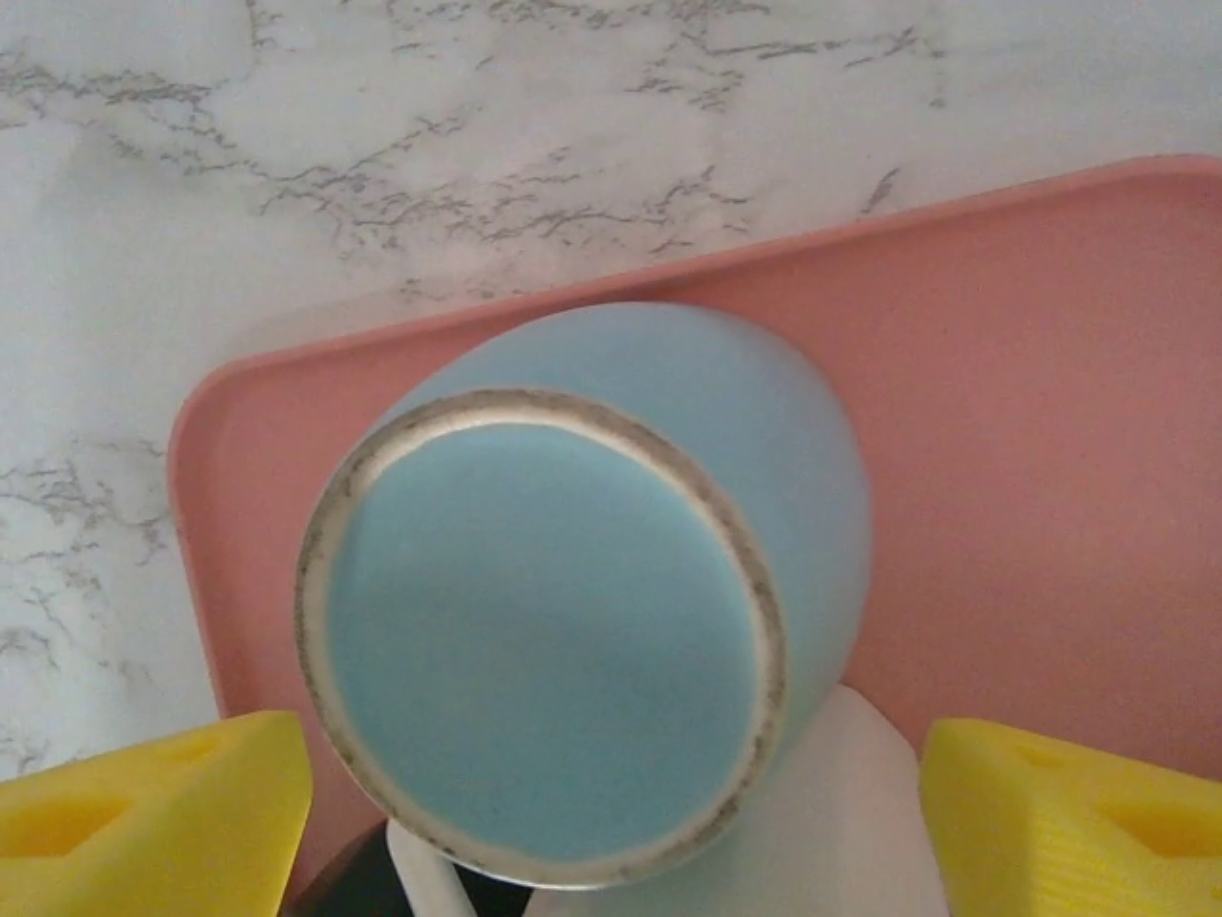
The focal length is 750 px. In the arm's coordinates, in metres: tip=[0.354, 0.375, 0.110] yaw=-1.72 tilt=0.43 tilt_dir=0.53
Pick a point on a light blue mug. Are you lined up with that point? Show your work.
Light blue mug: at (583, 574)
Spot straight below the gripper: (615, 755)
Error right in the picture ~ 0.000 m
Error up in the picture ~ 0.025 m
Picture right, in the arm's axes = (cos(yaw), sin(yaw)) = (cos(-1.72), sin(-1.72)) = (-0.149, -0.989)
Picture up, in the arm's axes = (-sin(yaw), cos(yaw)) = (0.989, -0.149)
Move = error right * picture right + error up * picture up = 0.000 * (-0.149, -0.989) + 0.025 * (0.989, -0.149) = (0.025, -0.004) m
Goal = tip + move = (0.354, 0.375) + (0.025, -0.004) = (0.379, 0.371) m
Distance to move = sqrt(0.025**2 + (-0.004)**2) = 0.025 m
Lined up (within 0.02 m)? 0.025 >= 0.02, so no
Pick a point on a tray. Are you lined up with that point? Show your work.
Tray: at (1016, 342)
Spot straight below the gripper: (615, 755)
Error right in the picture ~ 0.061 m
Error up in the picture ~ 0.055 m
Picture right, in the arm's axes = (cos(yaw), sin(yaw)) = (cos(-1.72), sin(-1.72)) = (-0.149, -0.989)
Picture up, in the arm's axes = (-sin(yaw), cos(yaw)) = (0.989, -0.149)
Move = error right * picture right + error up * picture up = 0.061 * (-0.149, -0.989) + 0.055 * (0.989, -0.149) = (0.045, -0.069) m
Goal = tip + move = (0.354, 0.375) + (0.045, -0.069) = (0.399, 0.306) m
Distance to move = sqrt(0.045**2 + (-0.069)**2) = 0.082 m
Lined up (within 0.02 m)? 0.082 >= 0.02, so no
